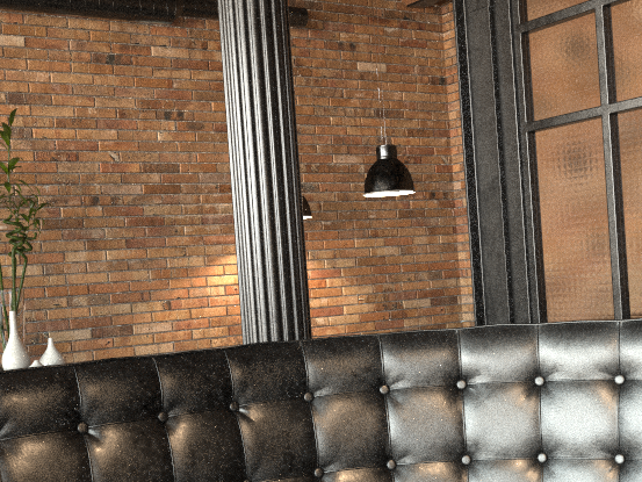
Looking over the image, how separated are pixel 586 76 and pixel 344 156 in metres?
5.00

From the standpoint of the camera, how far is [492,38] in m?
3.26

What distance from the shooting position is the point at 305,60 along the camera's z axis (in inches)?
308

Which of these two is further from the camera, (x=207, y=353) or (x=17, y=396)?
(x=207, y=353)

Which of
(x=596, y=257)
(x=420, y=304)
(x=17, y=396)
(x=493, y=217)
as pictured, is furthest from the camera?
(x=420, y=304)

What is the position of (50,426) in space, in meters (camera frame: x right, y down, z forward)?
(-0.54, 0.37, 2.05)

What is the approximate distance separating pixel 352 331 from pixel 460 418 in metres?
5.53

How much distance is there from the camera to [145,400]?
2170mm

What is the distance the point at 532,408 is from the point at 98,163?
505 centimetres

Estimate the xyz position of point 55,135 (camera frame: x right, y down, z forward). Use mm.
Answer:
(-1704, -673, 6715)

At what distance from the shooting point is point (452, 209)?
27.9ft

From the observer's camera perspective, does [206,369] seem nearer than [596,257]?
Yes

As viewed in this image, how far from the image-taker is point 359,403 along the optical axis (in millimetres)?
2364

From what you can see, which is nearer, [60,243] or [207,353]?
[207,353]

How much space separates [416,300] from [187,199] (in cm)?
212

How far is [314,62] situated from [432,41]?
1214 millimetres

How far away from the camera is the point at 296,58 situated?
777 centimetres

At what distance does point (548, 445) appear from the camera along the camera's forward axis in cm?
229

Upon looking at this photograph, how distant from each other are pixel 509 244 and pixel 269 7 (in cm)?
104

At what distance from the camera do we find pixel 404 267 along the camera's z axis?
8189 millimetres

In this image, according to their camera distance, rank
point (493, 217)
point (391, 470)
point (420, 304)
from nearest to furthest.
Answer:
point (391, 470), point (493, 217), point (420, 304)

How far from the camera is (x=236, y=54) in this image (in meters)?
2.92

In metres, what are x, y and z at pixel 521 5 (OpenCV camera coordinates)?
(0.62, -0.72, 3.19)
